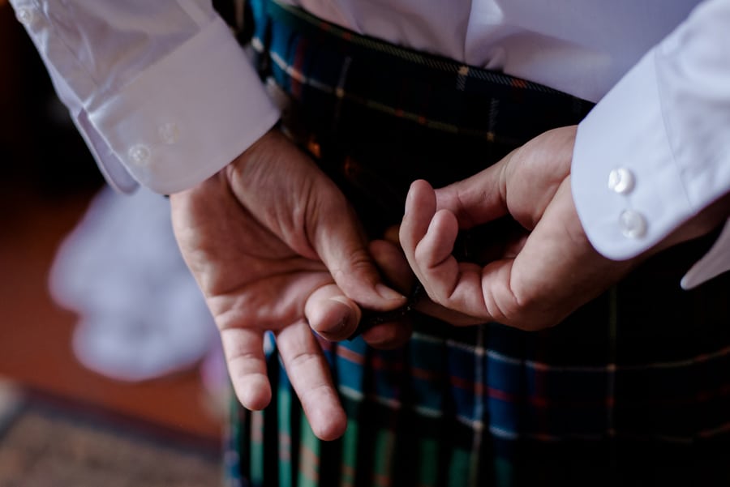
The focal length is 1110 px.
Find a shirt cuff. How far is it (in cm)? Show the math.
Pixel: (628, 168)
Endpoints: (626, 258), (649, 52)
Span in the image = sqrt((649 - 626)**2 + (258 - 52)**2) = 207 px
True span ~ 10.5 cm
Distance = focal length * true span / span in the image = 1110 * 10.5 / 207 = 56.3 cm
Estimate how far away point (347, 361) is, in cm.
75.9
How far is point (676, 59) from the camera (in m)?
0.542
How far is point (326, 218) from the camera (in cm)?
69.7
